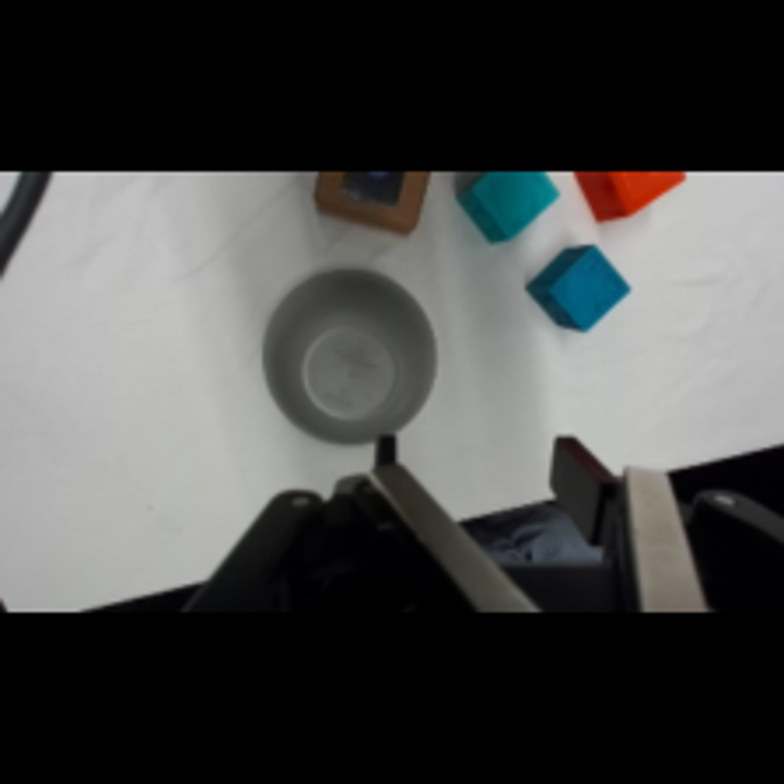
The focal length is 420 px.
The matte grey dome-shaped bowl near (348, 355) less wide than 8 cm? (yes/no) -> No.
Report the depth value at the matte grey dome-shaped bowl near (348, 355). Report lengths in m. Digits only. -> 0.395
